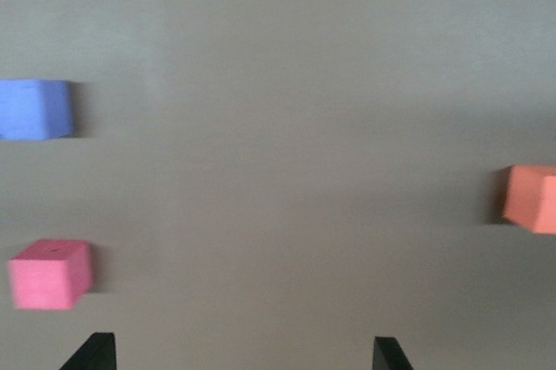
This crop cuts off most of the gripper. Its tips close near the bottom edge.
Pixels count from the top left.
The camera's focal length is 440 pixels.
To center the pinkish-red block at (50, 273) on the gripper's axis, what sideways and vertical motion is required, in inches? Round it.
The gripper should go 9 in to the left and 2 in down.
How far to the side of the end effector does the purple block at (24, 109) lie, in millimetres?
Best guess: 233 mm to the left.
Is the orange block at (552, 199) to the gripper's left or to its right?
For the orange block at (552, 199), it's right.
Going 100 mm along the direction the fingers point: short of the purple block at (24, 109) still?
yes
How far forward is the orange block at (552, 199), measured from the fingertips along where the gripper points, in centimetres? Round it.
29 cm or so.
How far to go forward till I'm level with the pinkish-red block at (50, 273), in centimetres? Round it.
Roughly 30 cm ahead of the tips.
